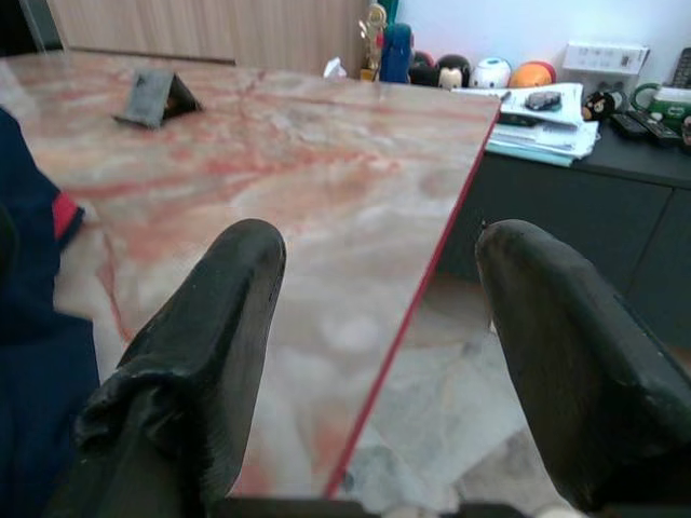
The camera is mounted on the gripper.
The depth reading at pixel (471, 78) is 1.13 m.
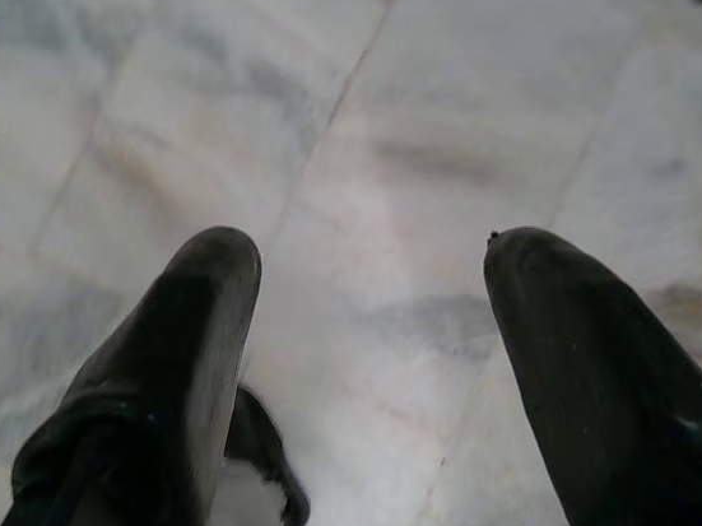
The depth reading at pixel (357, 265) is 0.67 m.
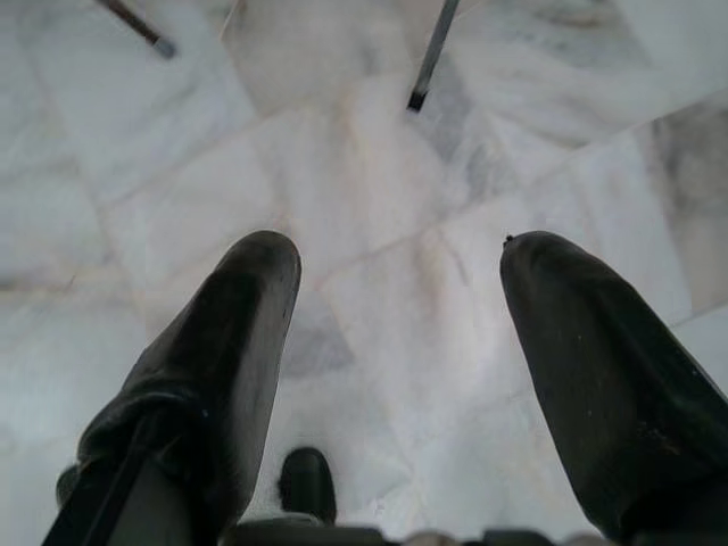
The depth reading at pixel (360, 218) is 0.70 m.
